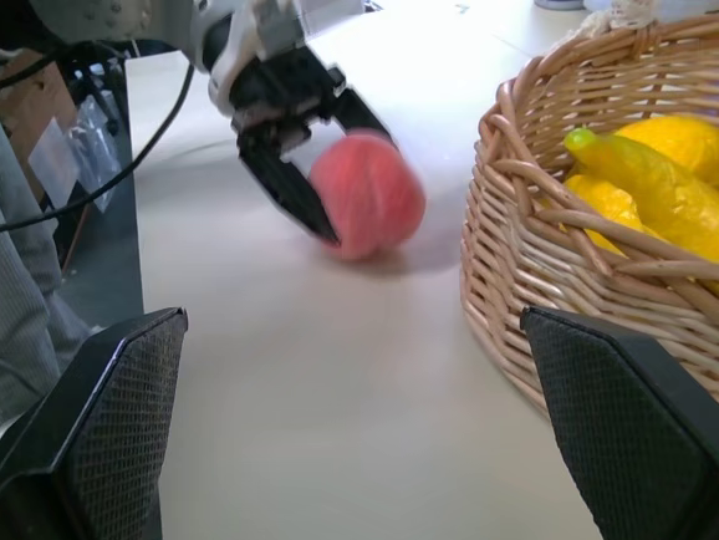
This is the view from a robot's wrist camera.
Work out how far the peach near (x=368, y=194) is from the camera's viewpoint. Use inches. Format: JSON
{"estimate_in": 9.7}
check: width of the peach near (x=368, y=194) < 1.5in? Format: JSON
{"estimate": false}
